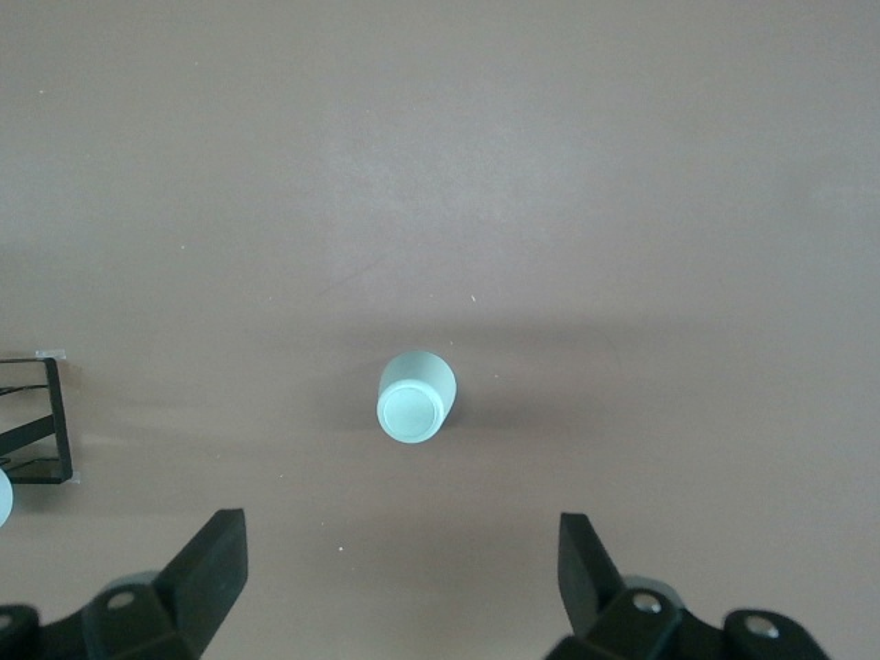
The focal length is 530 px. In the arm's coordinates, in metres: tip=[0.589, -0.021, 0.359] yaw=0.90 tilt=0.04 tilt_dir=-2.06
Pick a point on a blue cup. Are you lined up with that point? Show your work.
Blue cup: pixel (417, 384)
Going straight down, the gripper lands at: (444, 347)
Gap right in the picture ≈ -0.021 m
Gap up in the picture ≈ -0.018 m
Picture right, in the arm's axes = (cos(yaw), sin(yaw)) = (cos(0.90), sin(0.90)) = (0.622, 0.783)
Picture up, in the arm's axes = (-sin(yaw), cos(yaw)) = (-0.783, 0.622)
Move = gap right · picture right + gap up · picture up = -0.021 · (0.622, 0.783) + (-0.018) · (-0.783, 0.622) = (0.001, -0.028) m
Target = tip + move = (0.589, -0.021) + (0.001, -0.028) = (0.590, -0.049) m
Distance to move = √(0.001² + (-0.028)²) = 0.028 m
Lined up (within 0.02 m)? 0.028 ≥ 0.02, so no
